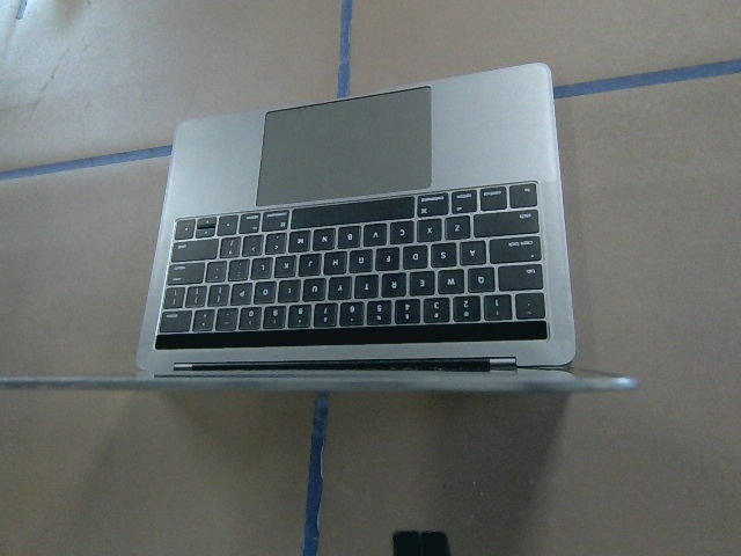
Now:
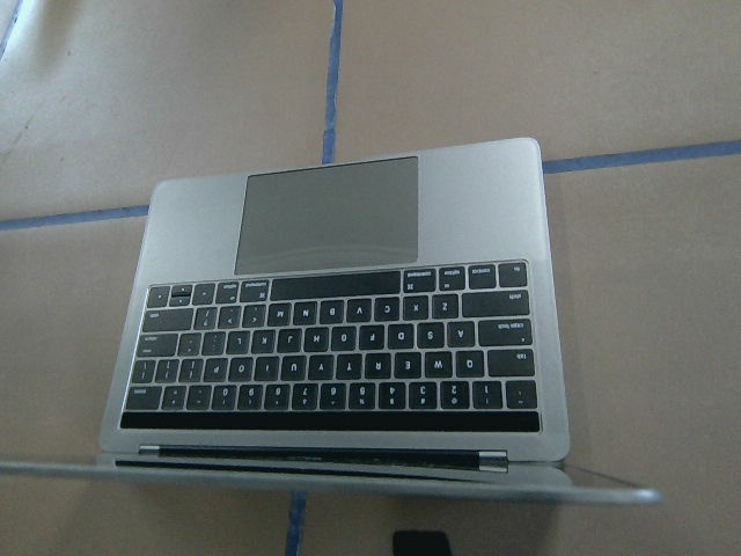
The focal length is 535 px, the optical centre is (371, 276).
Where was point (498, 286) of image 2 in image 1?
[509, 207]
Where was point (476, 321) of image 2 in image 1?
[487, 240]
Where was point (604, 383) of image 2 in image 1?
[611, 295]
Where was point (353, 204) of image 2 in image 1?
[368, 135]
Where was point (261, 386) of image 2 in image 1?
[284, 307]
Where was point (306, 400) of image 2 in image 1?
[326, 318]
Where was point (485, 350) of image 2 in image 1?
[496, 267]
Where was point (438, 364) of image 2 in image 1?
[450, 281]
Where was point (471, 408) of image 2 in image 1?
[482, 320]
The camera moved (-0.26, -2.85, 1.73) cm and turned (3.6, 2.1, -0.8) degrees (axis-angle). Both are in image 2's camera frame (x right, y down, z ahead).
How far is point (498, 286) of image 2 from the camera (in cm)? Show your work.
In image 1: (509, 207)
Lens distortion: small
Without the rotation = (509, 207) rotated by (-3.6, -2.1, 0.8) degrees = (488, 243)
Disparity in y = 243 - 286 = -43 px
Pixels from centre = 243 - 276 = -33 px
Depth = (focal length * move down - pixels from centre * move ahead) / disparity = (535 * (-2.85) - (-33) * 1.73) / (-43) = (-1524.75 - (-57.09)) / (-43) = -1467.66 / (-43) = 34.1 cm
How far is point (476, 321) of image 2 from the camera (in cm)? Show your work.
In image 1: (487, 240)
Lens distortion: small
Without the rotation = (487, 240) rotated by (-3.6, -2.1, 0.8) degrees = (467, 275)
Disparity in y = 275 - 321 = -46 px
Pixels from centre = 275 - 276 = -1 px
Depth = (focal length * move down - pixels from centre * move ahead) / disparity = (535 * (-2.85) - (-1) * 1.73) / (-46) = (-1524.75 - (-1.73)) / (-46) = -1523.02 / (-46) = 33.1 cm
